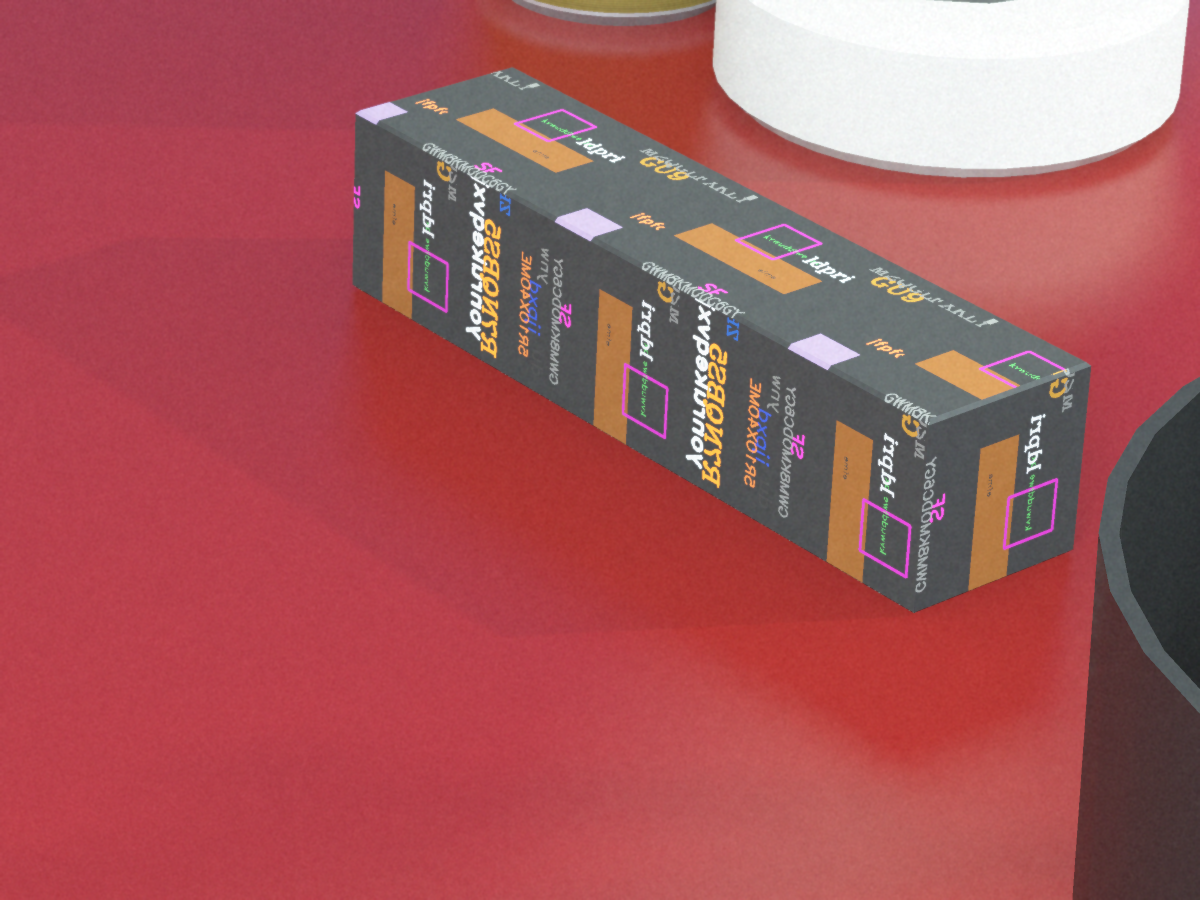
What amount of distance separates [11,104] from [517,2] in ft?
0.448

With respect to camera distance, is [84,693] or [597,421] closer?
[84,693]

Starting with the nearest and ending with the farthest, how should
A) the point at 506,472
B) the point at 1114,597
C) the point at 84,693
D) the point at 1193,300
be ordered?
the point at 1114,597, the point at 84,693, the point at 506,472, the point at 1193,300

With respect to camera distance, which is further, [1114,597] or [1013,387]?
[1013,387]

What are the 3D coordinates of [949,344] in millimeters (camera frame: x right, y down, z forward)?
(67, -20, 905)

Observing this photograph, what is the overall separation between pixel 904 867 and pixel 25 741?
15.9 cm

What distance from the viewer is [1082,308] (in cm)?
101.8

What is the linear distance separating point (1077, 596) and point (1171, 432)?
0.188 meters

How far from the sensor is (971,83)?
3.486 feet

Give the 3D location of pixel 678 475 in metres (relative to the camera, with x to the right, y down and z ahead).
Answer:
(0.016, 0.005, 0.941)

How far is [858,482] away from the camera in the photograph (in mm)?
897

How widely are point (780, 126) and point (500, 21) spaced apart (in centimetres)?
9.6

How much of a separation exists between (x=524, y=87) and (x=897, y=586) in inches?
6.64

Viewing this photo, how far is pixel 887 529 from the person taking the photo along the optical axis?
89.4 centimetres

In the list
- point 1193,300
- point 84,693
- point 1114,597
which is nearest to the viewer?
point 1114,597

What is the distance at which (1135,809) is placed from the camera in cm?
66.4

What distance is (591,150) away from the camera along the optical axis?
3.214 feet

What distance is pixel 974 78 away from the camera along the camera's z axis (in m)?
1.062

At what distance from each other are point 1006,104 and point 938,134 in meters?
0.017

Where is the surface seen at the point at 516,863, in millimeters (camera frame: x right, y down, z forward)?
(-14, 71, 812)

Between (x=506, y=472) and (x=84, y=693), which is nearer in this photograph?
(x=84, y=693)

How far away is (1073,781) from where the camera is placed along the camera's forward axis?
84.4 centimetres

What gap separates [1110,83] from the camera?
1.075 metres
